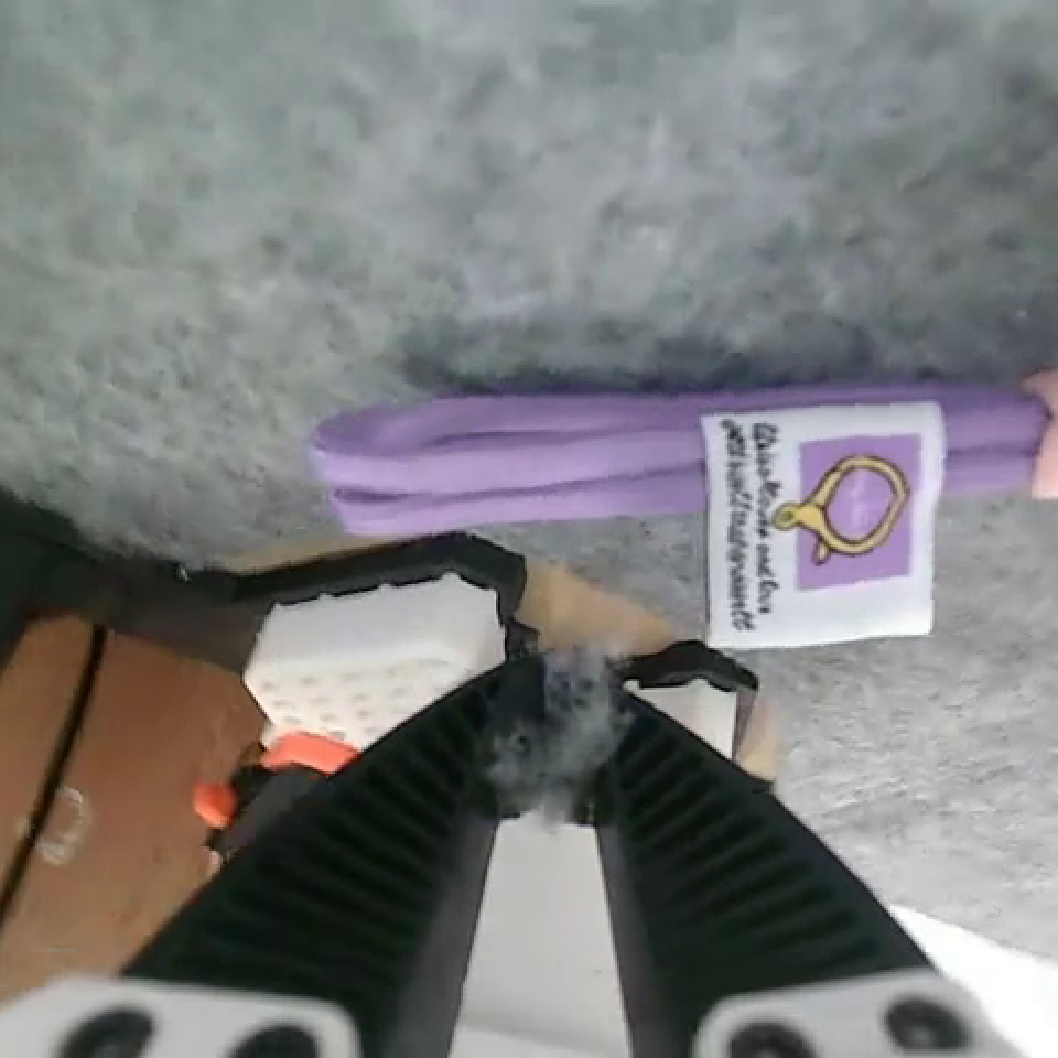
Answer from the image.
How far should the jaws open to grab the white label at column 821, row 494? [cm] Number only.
2.9
